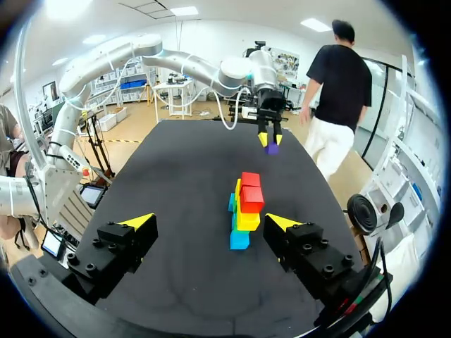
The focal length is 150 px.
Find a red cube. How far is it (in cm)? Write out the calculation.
Position in the image: (251, 196)
Endpoints: (252, 186), (252, 213)
Size in pixels = 213 - 186 = 27 px
Actual size ~ 3.9 cm
Distance = focal length * actual size / size in pixels = 150 * 3.9 / 27 = 21.7 cm
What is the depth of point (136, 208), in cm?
30.3
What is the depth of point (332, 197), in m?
0.354
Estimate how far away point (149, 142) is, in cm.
53.3
